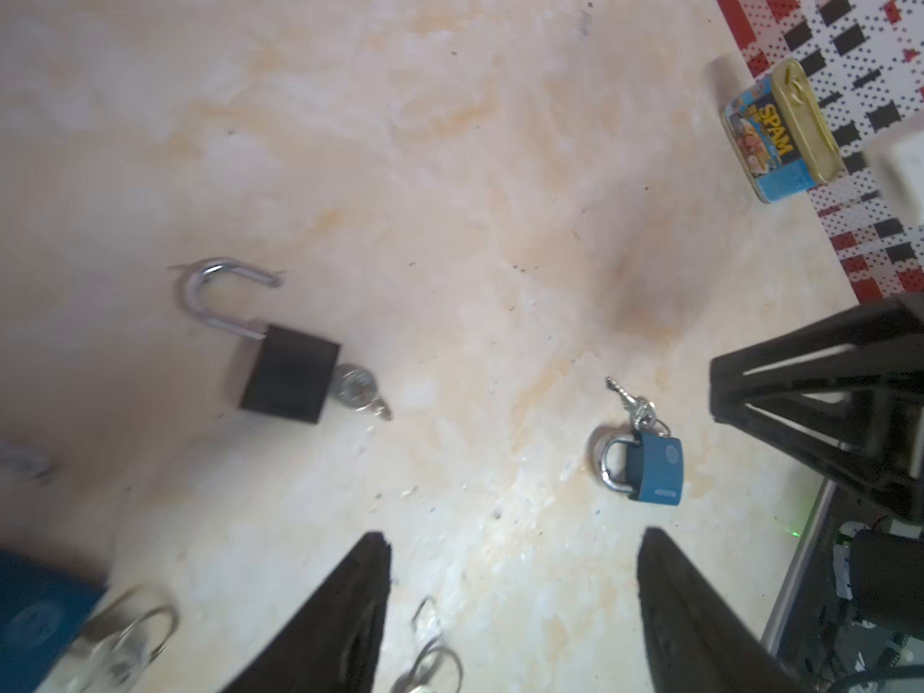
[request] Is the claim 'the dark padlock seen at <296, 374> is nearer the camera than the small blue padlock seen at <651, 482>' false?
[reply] No
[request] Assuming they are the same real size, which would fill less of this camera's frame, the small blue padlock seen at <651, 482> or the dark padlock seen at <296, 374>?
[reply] The small blue padlock
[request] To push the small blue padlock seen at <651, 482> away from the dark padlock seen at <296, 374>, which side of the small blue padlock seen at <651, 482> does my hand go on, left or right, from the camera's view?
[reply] Left
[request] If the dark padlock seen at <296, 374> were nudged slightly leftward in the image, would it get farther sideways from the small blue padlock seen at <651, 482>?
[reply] Yes
